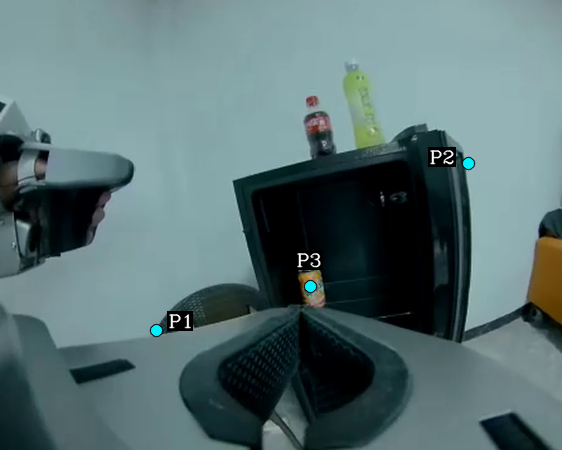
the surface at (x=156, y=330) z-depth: 702 mm.
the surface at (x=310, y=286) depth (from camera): 495 mm.
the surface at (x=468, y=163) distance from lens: 542 mm.
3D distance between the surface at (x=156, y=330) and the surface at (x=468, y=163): 1485 mm.
